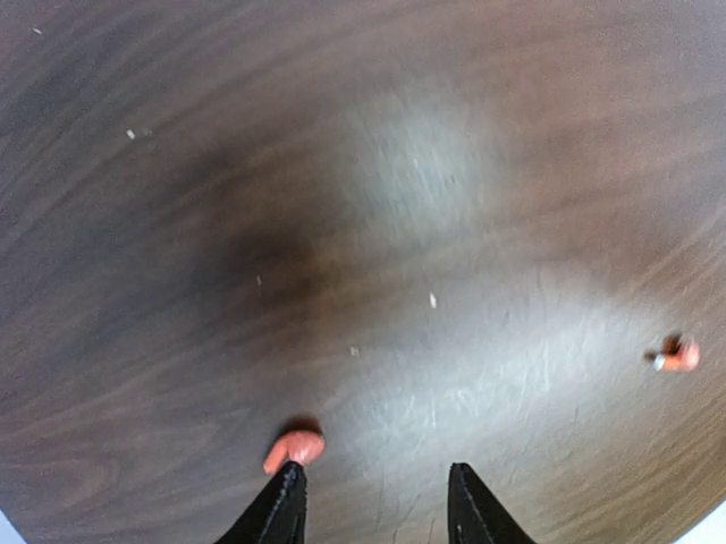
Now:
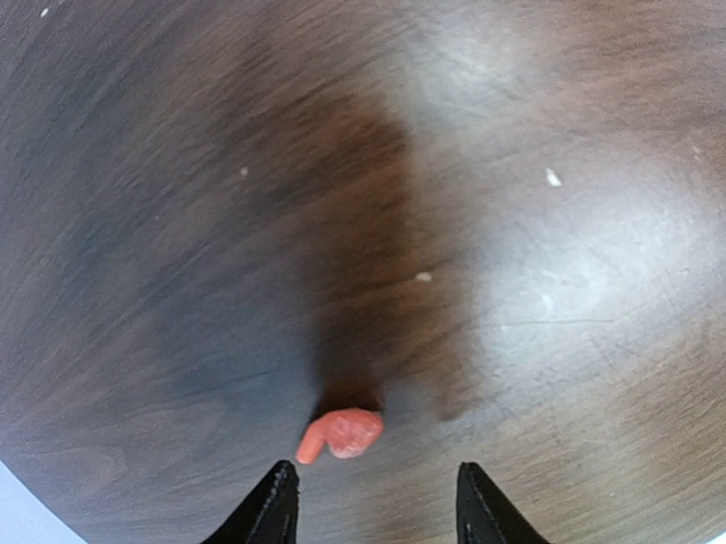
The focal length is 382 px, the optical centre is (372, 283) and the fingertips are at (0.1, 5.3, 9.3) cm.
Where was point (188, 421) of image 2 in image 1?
[186, 437]
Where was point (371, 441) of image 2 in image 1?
[317, 455]
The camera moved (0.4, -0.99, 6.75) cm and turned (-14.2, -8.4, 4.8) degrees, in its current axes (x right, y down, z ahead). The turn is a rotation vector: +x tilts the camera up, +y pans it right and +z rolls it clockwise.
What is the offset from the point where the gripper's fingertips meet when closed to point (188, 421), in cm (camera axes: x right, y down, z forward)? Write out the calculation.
Match in image 1: (186, 437)
Lens distortion: too large to triangulate
Estimated depth ≈ 11.8 cm
Right of the camera ≈ -6.5 cm
Down from the camera ≈ 4.8 cm
From the fingertips = (right, down, depth) - fingertips = (-6.5, 4.8, 11.8) - (0.1, 5.3, 9.3) = (-6.6, -0.5, 2.5) cm
Between the fingers? no
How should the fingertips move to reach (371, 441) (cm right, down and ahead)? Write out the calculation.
Match in image 1: (317, 455)
Lens distortion: too large to triangulate
Estimated depth ≈ 10.3 cm
Right of the camera ≈ 0.0 cm
Down from the camera ≈ 4.5 cm
From the fingertips = (right, down, depth) - fingertips = (0.0, 4.5, 10.3) - (0.1, 5.3, 9.3) = (-0.1, -0.8, 1.0) cm
Between the fingers? maybe
